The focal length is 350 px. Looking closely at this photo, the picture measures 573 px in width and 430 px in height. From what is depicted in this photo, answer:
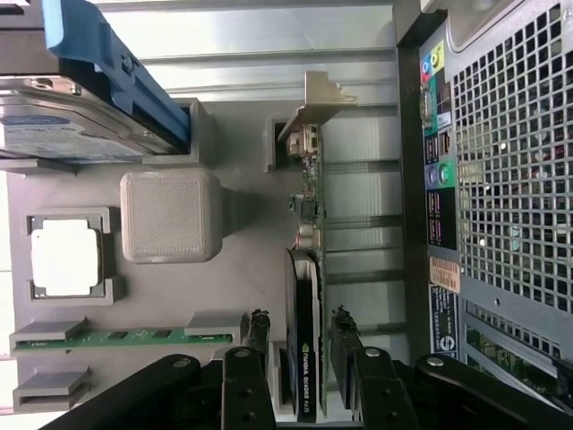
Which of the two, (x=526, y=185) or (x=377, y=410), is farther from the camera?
(x=526, y=185)

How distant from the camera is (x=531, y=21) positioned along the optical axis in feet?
0.439

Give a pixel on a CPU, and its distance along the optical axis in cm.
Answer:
[65,256], 22.5 cm

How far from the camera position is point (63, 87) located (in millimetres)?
99

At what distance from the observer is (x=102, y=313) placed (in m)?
0.243

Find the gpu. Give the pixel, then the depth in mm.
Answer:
[304, 270], 173 mm

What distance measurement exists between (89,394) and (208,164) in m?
0.181

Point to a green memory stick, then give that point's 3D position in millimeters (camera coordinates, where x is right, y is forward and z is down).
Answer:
[117,337], at (-110, 229, 77)

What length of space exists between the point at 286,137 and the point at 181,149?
0.060m

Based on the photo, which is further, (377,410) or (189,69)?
(189,69)

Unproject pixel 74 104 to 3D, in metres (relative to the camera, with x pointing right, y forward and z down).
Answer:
(-0.068, 0.112, -0.037)

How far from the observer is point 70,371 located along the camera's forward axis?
24.3cm

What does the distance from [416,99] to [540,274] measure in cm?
13.8

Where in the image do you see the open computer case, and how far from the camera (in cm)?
(501, 179), 15.8 cm

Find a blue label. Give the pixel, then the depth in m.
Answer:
[72,134], 0.151 m

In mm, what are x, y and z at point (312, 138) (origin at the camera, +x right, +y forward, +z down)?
(12, 166, -38)

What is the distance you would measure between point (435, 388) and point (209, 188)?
0.277ft

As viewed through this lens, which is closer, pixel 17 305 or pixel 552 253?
pixel 552 253

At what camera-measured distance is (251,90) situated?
0.812 ft

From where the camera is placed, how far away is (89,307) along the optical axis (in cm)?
24.2

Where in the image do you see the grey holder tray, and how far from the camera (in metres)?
[243, 202], 0.245 metres

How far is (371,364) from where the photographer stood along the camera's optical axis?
0.098 m

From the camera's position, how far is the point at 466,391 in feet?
0.283
